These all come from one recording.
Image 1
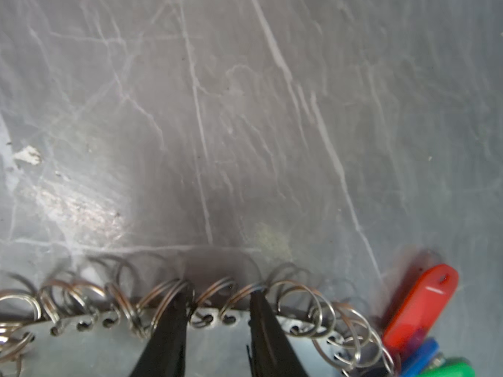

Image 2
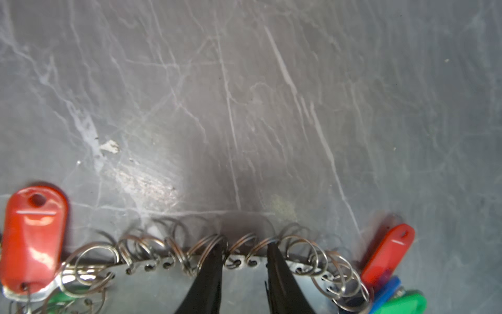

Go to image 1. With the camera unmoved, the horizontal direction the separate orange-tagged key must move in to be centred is left.
